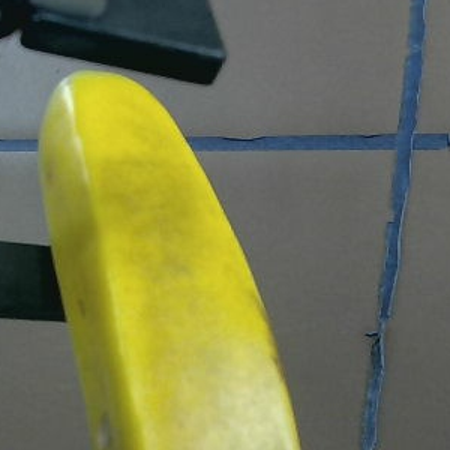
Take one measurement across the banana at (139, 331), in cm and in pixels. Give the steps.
Physical size: about 3.9 cm
Edges: (73, 343), (262, 309)
Size in the image = sqrt((262 - 73)^2 + (343 - 309)^2) = 192 px
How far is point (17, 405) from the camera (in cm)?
44.5
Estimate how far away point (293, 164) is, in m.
0.42
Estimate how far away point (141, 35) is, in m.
0.13
